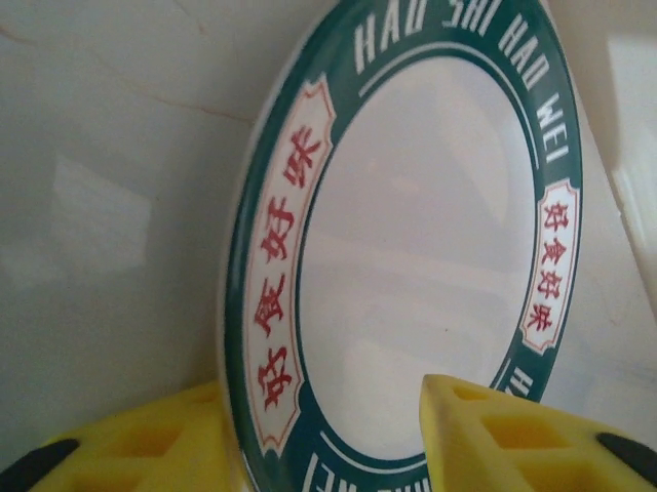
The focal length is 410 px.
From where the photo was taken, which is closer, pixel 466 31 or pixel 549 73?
pixel 466 31

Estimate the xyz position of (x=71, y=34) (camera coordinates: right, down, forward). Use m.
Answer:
(-0.040, -0.033, 0.062)

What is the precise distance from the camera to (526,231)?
16.8 centimetres

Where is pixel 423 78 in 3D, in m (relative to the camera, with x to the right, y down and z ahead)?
(0.027, -0.047, 0.114)

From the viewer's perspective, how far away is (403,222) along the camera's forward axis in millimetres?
119

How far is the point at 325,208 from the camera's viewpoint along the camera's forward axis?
9.6 centimetres

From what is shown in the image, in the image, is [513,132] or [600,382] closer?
[513,132]

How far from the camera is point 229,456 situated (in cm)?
6.8

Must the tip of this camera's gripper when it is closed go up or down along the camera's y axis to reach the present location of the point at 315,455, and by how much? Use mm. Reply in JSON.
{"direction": "down", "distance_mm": 17}

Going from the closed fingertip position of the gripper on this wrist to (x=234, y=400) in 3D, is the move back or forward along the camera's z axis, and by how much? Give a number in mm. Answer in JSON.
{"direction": "back", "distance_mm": 25}

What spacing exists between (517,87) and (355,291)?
0.317 ft

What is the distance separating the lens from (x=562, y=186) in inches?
6.67

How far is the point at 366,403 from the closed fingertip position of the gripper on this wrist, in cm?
2.8

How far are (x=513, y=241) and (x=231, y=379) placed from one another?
13.7 centimetres

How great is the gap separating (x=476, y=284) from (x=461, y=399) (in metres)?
0.081

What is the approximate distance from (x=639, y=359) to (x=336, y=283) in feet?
1.580

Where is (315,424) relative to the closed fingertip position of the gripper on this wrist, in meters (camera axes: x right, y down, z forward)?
(-0.005, 0.010, 0.007)

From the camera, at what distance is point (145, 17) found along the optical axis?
68mm

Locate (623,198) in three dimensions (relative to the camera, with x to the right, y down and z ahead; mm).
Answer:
(218, -35, 296)

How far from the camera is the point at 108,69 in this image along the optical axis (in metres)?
0.065

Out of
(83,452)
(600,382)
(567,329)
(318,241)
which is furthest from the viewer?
(600,382)

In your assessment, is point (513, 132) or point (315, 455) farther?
point (513, 132)

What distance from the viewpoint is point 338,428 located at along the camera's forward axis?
0.355 feet

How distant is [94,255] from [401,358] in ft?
0.302

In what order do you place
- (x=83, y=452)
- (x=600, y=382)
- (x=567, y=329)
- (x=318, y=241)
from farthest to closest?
(x=600, y=382) → (x=567, y=329) → (x=318, y=241) → (x=83, y=452)

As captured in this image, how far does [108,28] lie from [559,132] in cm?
15.9

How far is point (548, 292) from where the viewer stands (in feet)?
0.591
